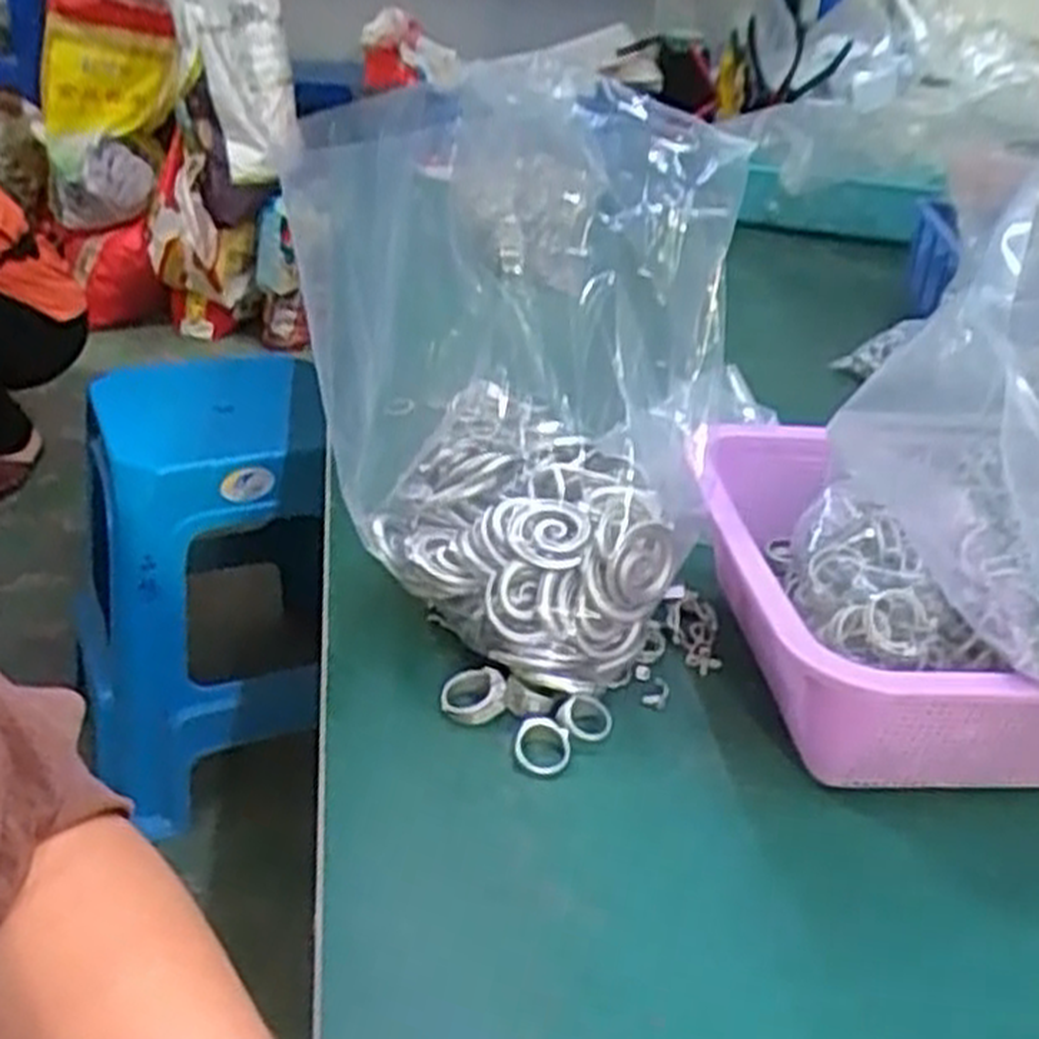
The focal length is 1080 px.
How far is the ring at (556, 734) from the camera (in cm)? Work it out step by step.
Endpoints: (542, 716), (542, 777)
Actual span ≈ 2.6 cm
Span in the image = 777 − 716 = 61 px
Distance = focal length × actual span / span in the image = 1080 × 2.6 / 61 = 46.0 cm
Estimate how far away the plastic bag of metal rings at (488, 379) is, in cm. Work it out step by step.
Endpoints: (531, 73), (535, 685)
Actual span ≈ 27.2 cm
Span in the image = √((535 − 531)² + (685 − 73)²) = 612 px
Distance = focal length × actual span / span in the image = 1080 × 27.2 / 612 = 48.0 cm
